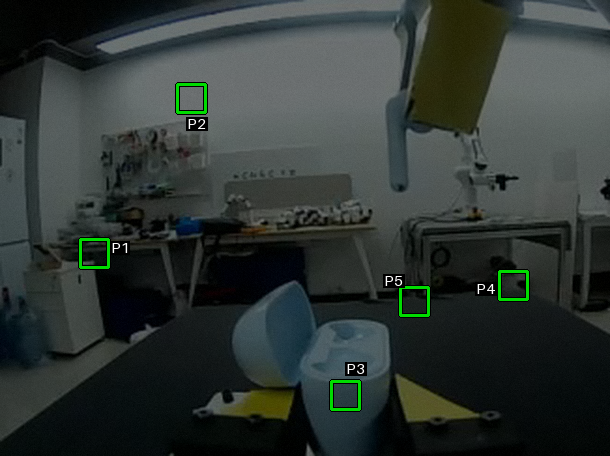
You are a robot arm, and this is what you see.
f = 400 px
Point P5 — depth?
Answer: Roughly 2.3 ft.
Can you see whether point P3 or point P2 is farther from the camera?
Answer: Point P2.
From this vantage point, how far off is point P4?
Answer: Roughly 9.0 ft.
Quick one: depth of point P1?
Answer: Roughly 10.6 ft.
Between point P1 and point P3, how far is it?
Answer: Roughly 12.1 ft.
